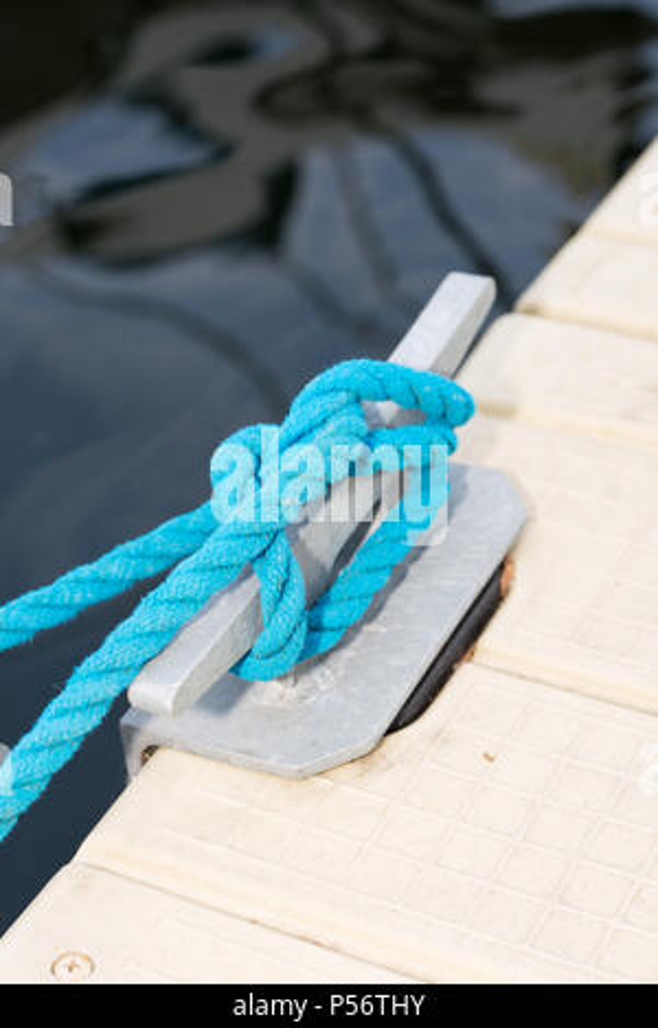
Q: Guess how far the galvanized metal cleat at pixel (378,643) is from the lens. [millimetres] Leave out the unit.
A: 918
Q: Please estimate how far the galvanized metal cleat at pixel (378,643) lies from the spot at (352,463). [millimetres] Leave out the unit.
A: 72
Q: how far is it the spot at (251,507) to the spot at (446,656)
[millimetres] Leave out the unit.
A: 115
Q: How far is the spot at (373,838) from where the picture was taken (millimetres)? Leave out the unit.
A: 842
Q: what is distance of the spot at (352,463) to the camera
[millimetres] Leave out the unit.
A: 902
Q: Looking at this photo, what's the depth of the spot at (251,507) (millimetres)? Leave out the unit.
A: 853
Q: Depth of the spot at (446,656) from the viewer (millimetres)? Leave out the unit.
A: 920
